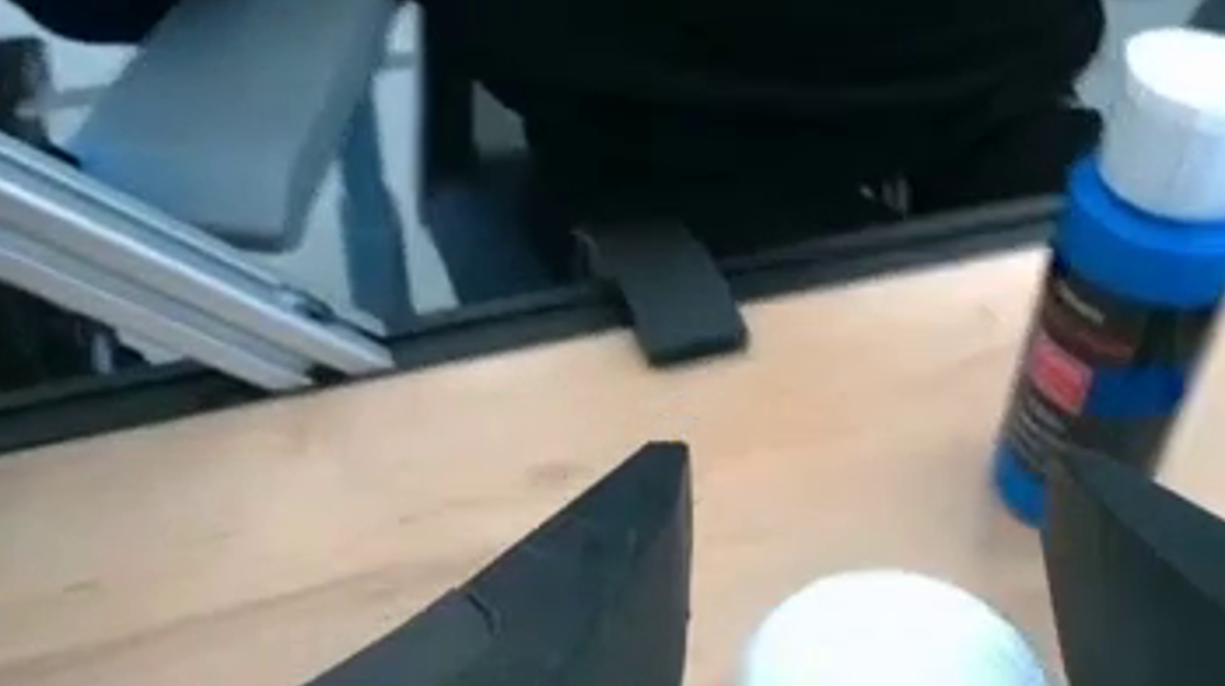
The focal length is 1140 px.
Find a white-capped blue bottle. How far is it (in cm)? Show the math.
Location: (1160, 204)
Endpoints: (1056, 258), (1221, 303)
Size in the image = √((1221 − 1056)² + (303 − 258)²) = 171 px
True size ≈ 2.9 cm
Distance from the camera = focal length × true size ÷ size in the image = 1140 × 2.9 ÷ 171 = 19.3 cm
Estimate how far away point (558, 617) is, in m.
0.072
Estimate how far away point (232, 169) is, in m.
0.437
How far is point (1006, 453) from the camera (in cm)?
23.9
